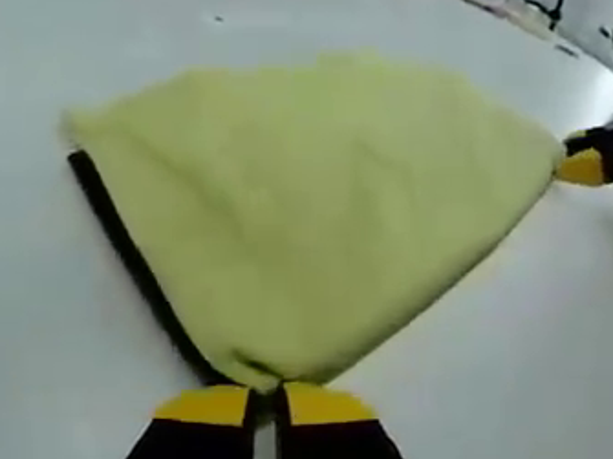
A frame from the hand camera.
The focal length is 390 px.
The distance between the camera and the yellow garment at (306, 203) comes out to 7.6 inches.
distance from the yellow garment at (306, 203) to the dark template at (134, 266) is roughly 3.4 inches
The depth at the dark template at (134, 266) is 6.0 inches.
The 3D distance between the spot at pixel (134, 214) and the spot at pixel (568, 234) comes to 11.3 inches.
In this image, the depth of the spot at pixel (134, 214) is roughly 6.4 inches.
